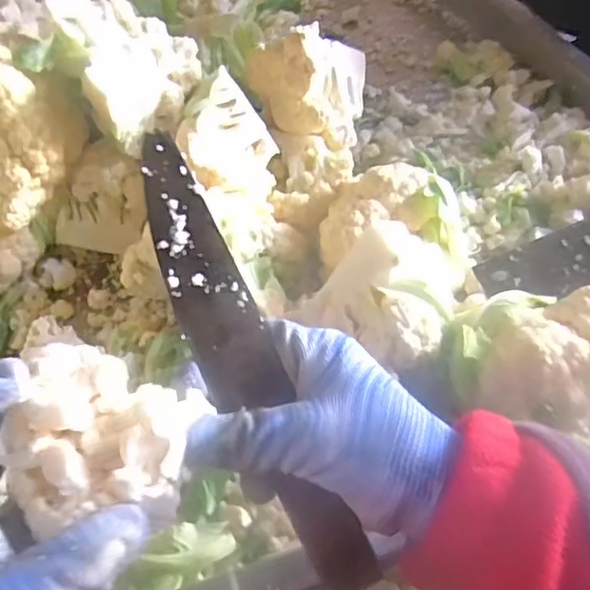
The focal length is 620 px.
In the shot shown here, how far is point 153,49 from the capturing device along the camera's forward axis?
17.18 inches

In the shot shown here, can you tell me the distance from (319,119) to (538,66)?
0.30 metres

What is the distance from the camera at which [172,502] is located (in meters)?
0.25

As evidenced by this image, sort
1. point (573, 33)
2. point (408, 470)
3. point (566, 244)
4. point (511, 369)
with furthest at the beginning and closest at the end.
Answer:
point (573, 33) > point (566, 244) > point (511, 369) > point (408, 470)

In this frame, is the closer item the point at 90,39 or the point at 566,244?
the point at 90,39

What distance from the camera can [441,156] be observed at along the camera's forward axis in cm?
59.1

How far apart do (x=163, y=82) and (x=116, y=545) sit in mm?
326

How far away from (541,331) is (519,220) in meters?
0.18

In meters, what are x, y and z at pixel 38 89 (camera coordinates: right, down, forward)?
(-0.169, -0.134, 0.404)

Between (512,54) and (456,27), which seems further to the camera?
(456,27)

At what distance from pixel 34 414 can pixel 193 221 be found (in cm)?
10.4

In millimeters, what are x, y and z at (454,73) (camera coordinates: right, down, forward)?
(171, -239, 690)

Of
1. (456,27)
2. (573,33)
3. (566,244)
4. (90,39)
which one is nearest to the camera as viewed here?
(90,39)

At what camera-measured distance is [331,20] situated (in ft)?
2.60

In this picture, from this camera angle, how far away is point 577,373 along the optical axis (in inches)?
13.93

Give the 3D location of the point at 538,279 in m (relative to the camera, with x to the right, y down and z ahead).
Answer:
(0.182, -0.011, 0.477)

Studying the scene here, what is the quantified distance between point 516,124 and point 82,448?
512 millimetres

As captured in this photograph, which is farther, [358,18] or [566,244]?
[358,18]

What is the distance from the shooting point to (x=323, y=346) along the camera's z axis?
27.4 centimetres

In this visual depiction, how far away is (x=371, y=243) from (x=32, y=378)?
0.709ft

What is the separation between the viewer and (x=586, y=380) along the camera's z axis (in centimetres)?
35.3

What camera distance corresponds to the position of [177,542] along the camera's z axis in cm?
33.7

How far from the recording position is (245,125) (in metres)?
0.47
